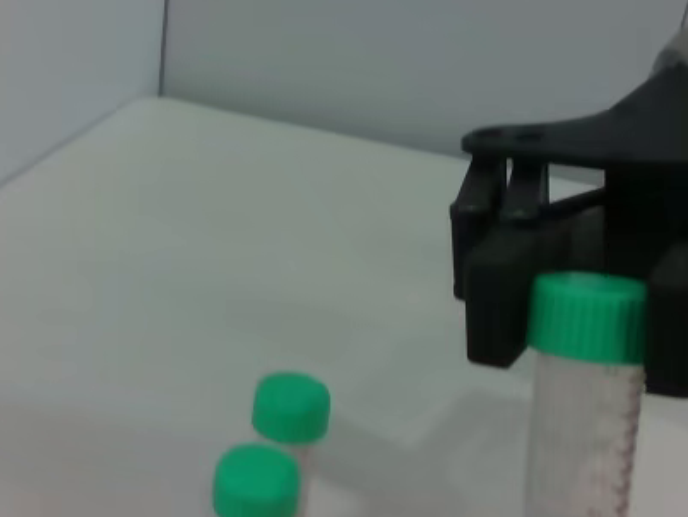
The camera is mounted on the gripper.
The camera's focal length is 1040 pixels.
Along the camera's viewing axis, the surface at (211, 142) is 30 inches out.
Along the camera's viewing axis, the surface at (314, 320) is 22 inches out.
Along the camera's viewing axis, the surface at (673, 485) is 19 inches out.
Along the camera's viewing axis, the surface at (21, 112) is 25 inches out.
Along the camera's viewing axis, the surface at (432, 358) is 21 inches out.
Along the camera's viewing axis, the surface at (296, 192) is 28 inches out.
